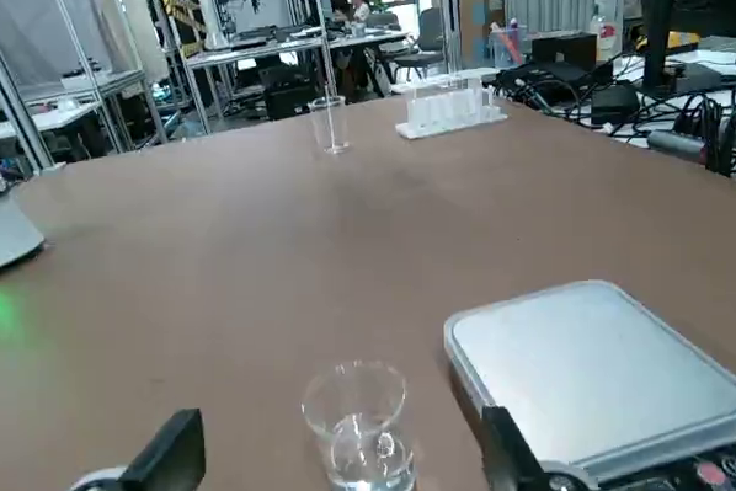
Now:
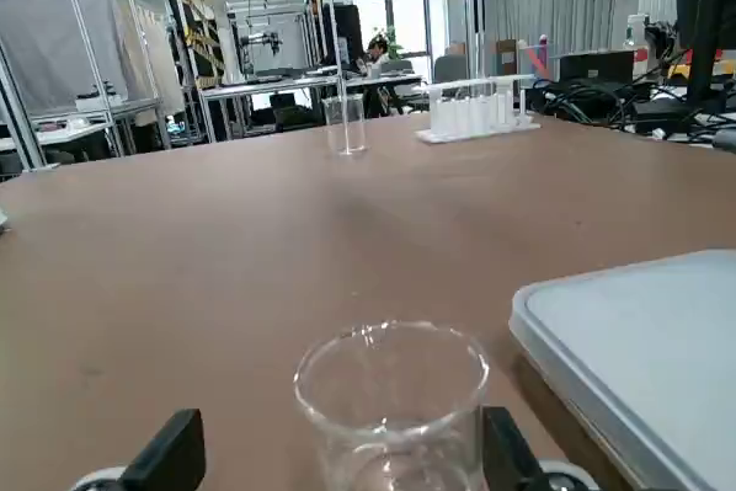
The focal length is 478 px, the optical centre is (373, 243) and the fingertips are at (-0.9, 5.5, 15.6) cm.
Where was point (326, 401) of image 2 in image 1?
[320, 414]
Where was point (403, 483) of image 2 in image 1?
[370, 452]
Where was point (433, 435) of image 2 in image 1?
[382, 430]
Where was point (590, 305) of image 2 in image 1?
[495, 331]
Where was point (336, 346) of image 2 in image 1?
[324, 382]
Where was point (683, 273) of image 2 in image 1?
[566, 303]
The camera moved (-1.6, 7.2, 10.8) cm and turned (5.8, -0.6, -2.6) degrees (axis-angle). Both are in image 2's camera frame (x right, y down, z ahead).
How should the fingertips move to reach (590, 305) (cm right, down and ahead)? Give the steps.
Same point in image 1: (495, 331)
Lens distortion: small
Corrected for the turn = (495, 331) rotated by (-5.8, 0.6, 2.6) degrees = (498, 388)
Disparity in x = 498 - 590 = -92 px
Pixels from centre = 498 - 373 = 125 px
Depth = (focal length · move right - pixels from centre · move ahead) / disparity = (478 · (-1.6) - 125 · 10.8) / (-92) = (-764.8 - 1350) / (-92) = -2114.8 / (-92) = 23.0 cm
Right of the camera = (x - centre x) · depth / focal length = (590 - 373) · 23.0 / 478 = 10.4 cm
Down from the camera = (y - centre y) · depth / focal length = (305 - 243) · 23.0 / 478 = 3.0 cm
Offset = (right, down, depth) - fingertips = (10.4, 3.0, 23.0) - (-0.9, 5.5, 15.6) = (11.3, -2.5, 7.4) cm
Would closing now pinch that exact spot? no
